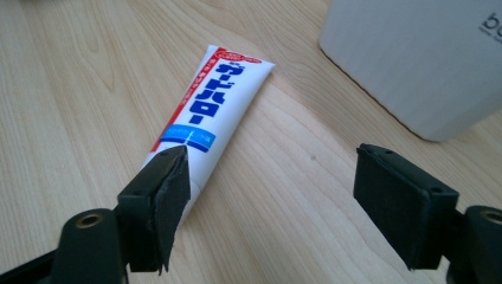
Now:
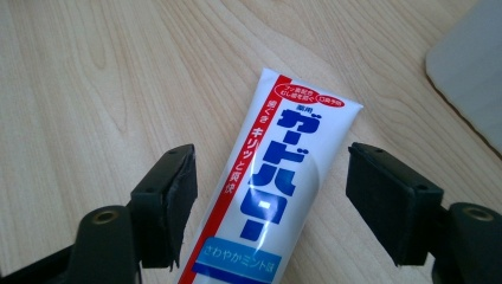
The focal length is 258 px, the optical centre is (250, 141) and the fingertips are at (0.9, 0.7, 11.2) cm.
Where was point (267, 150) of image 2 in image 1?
[208, 83]
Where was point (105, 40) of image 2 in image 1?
[98, 34]
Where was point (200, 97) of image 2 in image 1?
[166, 66]
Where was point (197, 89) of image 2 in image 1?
[164, 62]
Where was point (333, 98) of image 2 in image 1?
[254, 59]
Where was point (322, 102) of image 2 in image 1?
[246, 60]
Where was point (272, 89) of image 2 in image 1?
[214, 54]
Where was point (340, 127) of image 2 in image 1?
[258, 73]
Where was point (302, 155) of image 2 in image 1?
[230, 85]
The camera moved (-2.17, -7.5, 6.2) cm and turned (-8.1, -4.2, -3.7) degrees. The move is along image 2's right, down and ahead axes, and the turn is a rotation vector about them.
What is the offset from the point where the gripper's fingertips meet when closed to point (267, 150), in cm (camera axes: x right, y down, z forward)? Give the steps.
In image 1: (208, 83)
Lens distortion: small
Corrected for the turn = (208, 83) rotated by (8.1, 4.2, 3.7) degrees = (231, 42)
Disparity in y = 42 - 150 = -108 px
Pixels from centre = 42 - 141 = -99 px
Depth = (focal length * move down - pixels from centre * move ahead) / disparity = (258 * (-7.5) - (-99) * 6.2) / (-108) = (-1935 - (-613.8)) / (-108) = -1321.2 / (-108) = 12.2 cm
Right of the camera = (x - centre x) * depth / focal length = (267 - 250) * 12.2 / 258 = 0.8 cm
Down from the camera = (y - centre y) * depth / focal length = (150 - 141) * 12.2 / 258 = 0.4 cm
From the fingertips = (right, down, depth) - fingertips = (0.8, 0.4, 12.2) - (0.9, 0.7, 11.2) = (-0.1, -0.3, 1.0) cm
Is that point where the fingertips would close? maybe
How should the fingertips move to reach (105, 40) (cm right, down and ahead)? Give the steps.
In image 1: (98, 34)
Lens distortion: small
Corrected for the turn = (98, 34) rotated by (8.1, 4.2, 3.7) degrees = (121, -16)
Disparity in y = -16 - 40 = -56 px
Pixels from centre = -16 - 141 = -157 px
Depth = (focal length * move down - pixels from centre * move ahead) / disparity = (258 * (-7.5) - (-157) * 6.2) / (-56) = (-1935 - (-973.4)) / (-56) = -961.6 / (-56) = 17.2 cm
Right of the camera = (x - centre x) * depth / focal length = (105 - 250) * 17.2 / 258 = -9.7 cm
Down from the camera = (y - centre y) * depth / focal length = (40 - 141) * 17.2 / 258 = -6.7 cm
From the fingertips = (right, down, depth) - fingertips = (-9.7, -6.7, 17.2) - (0.9, 0.7, 11.2) = (-10.6, -7.4, 6.0) cm
Is that point where the fingertips would close? no
